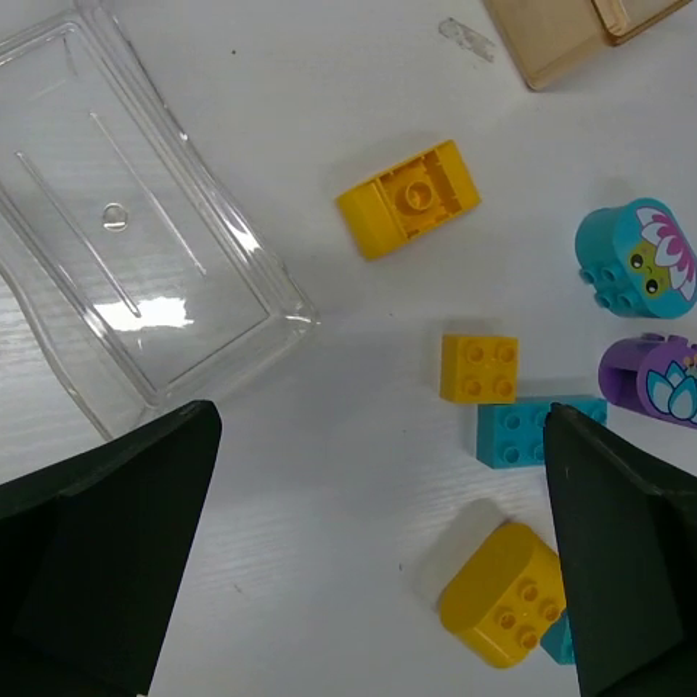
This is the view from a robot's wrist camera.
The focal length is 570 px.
To pass between the teal oval lego at pixel (x=639, y=260) and the yellow brick at pixel (x=503, y=601) without going around either, which side of the yellow brick at pixel (x=503, y=601) should the fingers skim past, right or left?
A) left B) right
B

If the image is split into two equal columns numbered 0 and 1 from the left, which holds the yellow brick at pixel (x=503, y=601), column 1 or column 0?
A) column 1 B) column 0
A

Counting pixel rows from the top of the image, which of the teal oval lego at pixel (x=639, y=260) or the purple lego at pixel (x=664, y=378) has the lower row index?
A) the purple lego B) the teal oval lego
B

If y grows downward from the top of the photo, does the purple lego at pixel (x=664, y=378) have a smaller y than the teal oval lego at pixel (x=639, y=260)?
A) yes B) no
B

